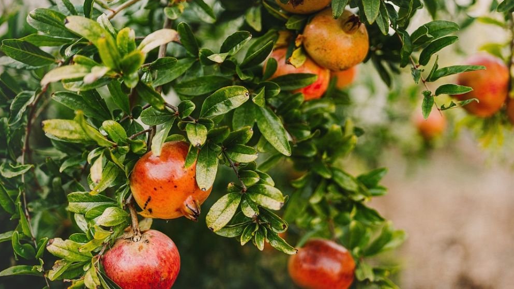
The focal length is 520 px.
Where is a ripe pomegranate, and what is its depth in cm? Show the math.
Pixel: (167, 184)
Endpoints: (151, 151), (192, 219)
Apparent span = sqrt((192 - 151)^2 + (219 - 151)^2) = 79 px
Real span: about 8.1 cm
Depth = focal length * real span / apparent span = 520 * 8.1 / 79 = 53.3 cm
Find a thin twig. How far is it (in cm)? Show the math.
Pixel: (421, 77)
Endpoints: (396, 32), (441, 114)
Apparent span = sqrt((441 - 396)^2 + (114 - 32)^2) = 94 px
Real span: about 10.7 cm
Depth = focal length * real span / apparent span = 520 * 10.7 / 94 = 59.2 cm
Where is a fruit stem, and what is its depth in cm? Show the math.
Pixel: (133, 219)
Endpoints: (130, 196), (137, 241)
Apparent span = sqrt((137 - 130)^2 + (241 - 196)^2) = 46 px
Real span: about 4.7 cm
Depth = focal length * real span / apparent span = 520 * 4.7 / 46 = 53.1 cm
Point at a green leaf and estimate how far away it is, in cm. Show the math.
Pixel: (79, 104)
Endpoints: (53, 93), (110, 117)
Apparent span = sqrt((110 - 53)^2 + (117 - 93)^2) = 62 px
Real span: about 6.4 cm
Depth = focal length * real span / apparent span = 520 * 6.4 / 62 = 53.7 cm
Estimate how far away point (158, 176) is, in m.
0.514
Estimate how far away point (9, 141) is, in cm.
64.4
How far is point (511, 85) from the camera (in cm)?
83.4
